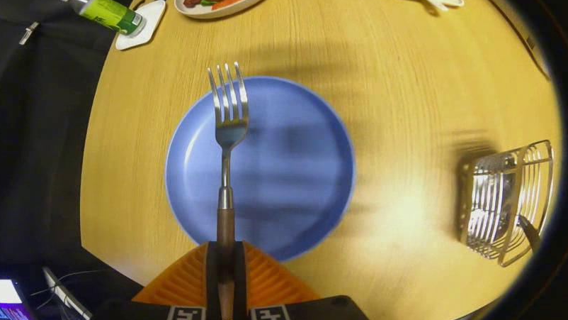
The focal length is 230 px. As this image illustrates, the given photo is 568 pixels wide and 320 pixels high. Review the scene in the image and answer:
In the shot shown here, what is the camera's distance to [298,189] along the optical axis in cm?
21.7

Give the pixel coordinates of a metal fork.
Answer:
(228, 124)

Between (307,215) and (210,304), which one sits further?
(307,215)

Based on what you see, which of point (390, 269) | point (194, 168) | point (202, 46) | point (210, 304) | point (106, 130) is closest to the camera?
point (210, 304)

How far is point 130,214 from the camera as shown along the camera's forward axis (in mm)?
282

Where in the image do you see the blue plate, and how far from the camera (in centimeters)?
(292, 167), 22.2 centimeters

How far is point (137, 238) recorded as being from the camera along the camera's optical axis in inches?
10.82

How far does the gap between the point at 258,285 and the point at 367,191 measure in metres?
0.147

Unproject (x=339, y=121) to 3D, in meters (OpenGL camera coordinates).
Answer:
(0.049, 0.037, -0.196)

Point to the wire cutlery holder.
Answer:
(506,202)

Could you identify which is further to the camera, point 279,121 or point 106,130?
point 106,130

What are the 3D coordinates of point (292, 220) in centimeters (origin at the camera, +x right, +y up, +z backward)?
(1.0, -6.5, -21.5)

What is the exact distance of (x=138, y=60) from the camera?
32.4 centimetres

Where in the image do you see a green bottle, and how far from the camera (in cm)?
[103,10], 23.3 cm

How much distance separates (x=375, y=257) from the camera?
0.195 m

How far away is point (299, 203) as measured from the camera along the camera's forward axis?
21.5cm

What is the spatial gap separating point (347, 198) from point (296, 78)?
14.9 centimetres

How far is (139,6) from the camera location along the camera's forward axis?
37.8cm

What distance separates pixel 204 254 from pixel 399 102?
221mm

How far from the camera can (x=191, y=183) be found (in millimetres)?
246

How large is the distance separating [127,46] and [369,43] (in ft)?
1.434
